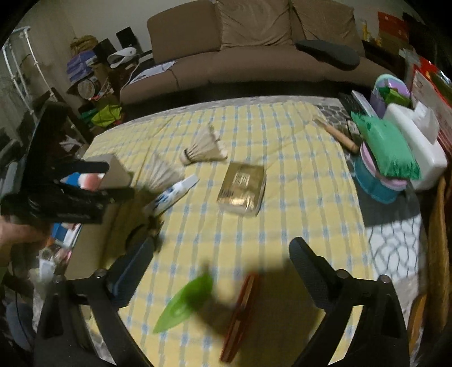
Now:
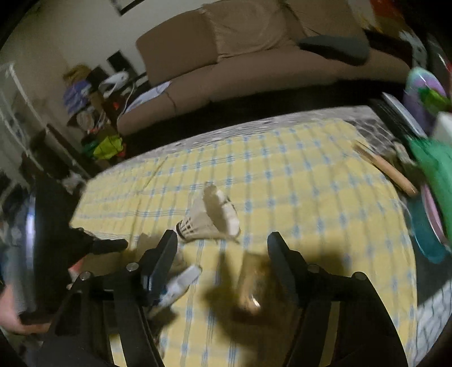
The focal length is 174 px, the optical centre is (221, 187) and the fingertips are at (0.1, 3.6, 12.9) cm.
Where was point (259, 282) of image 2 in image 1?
[238, 175]
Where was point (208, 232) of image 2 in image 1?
[208, 150]
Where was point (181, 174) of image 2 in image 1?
[186, 126]
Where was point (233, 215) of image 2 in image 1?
[223, 148]
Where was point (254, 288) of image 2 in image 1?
[235, 179]
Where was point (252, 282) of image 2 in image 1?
[233, 177]
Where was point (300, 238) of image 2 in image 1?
[266, 162]
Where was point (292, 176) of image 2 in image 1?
[265, 130]
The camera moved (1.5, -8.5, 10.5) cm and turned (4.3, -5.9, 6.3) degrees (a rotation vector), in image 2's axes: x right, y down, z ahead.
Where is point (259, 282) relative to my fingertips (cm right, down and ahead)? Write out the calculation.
Match in image 1: (238, 175)
Lens distortion: too large to triangulate
Estimated depth ~ 13.3 cm
Right of the camera ~ 3.3 cm
Down from the camera ~ 8.2 cm
From the fingertips = (right, down, depth) - fingertips = (3.3, 8.2, 13.3) - (0.1, 3.6, 12.9) = (3.2, 4.6, 0.4) cm
If I closed now, would that point be between the fingertips? no
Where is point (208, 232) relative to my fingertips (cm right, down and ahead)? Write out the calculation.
Match in image 1: (208, 150)
Lens distortion: small
With the camera's turn undone = (208, 150) rotated by (-4.3, 5.9, -6.3) degrees = (223, 164)
Disparity in y = 164 - 232 = -68 px
Pixels from centre = 164 - 187 = -23 px
Depth = (focal length * move down - pixels from centre * move ahead) / disparity = (174 * (-8.5) - (-23) * 10.5) / (-68) = (-1479 - (-241.5)) / (-68) = -1237.5 / (-68) = 18.2 cm
Right of the camera ~ -1.5 cm
Down from the camera ~ 4.8 cm
From the fingertips = (right, down, depth) - fingertips = (-1.5, 4.8, 18.2) - (0.1, 3.6, 12.9) = (-1.6, 1.2, 5.3) cm
If I closed now, would that point be between the fingertips? no
